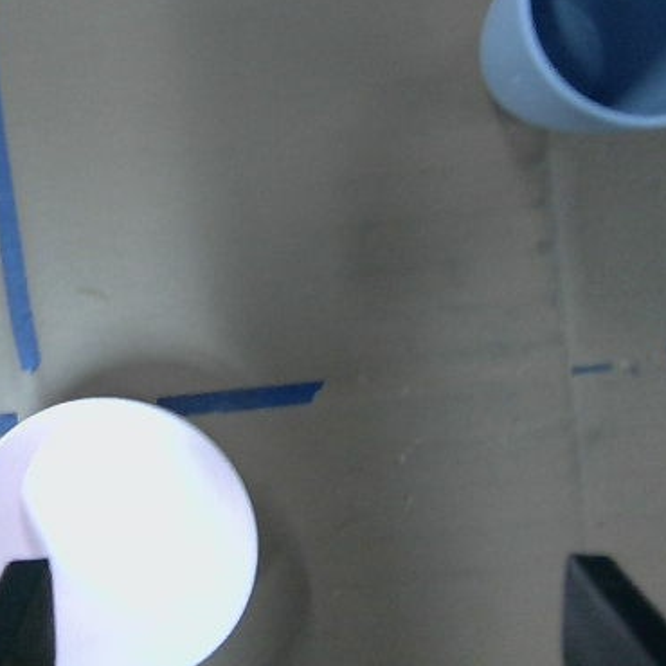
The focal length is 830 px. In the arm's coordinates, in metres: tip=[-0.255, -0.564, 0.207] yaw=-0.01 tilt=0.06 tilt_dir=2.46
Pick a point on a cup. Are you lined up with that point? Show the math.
Cup: at (641, 2)
Going straight down, the gripper lands at: (297, 363)
Gap right in the image ≈ 0.130 m
Gap up in the image ≈ 0.143 m
Image right, in the arm's axes = (cos(yaw), sin(yaw)) = (cos(-0.01), sin(-0.01)) = (1.000, -0.010)
Image up, in the arm's axes = (-sin(yaw), cos(yaw)) = (0.010, 1.000)
Move = gap right × image right + gap up × image up = 0.130 × (1.000, -0.010) + 0.143 × (0.010, 1.000) = (0.131, 0.142) m
Goal = tip + move = (-0.255, -0.564) + (0.131, 0.142) = (-0.124, -0.422) m
Length of the move = √(0.131² + 0.142²) = 0.193 m
Lined up (within 0.02 m)? 0.193 ≥ 0.02, so no
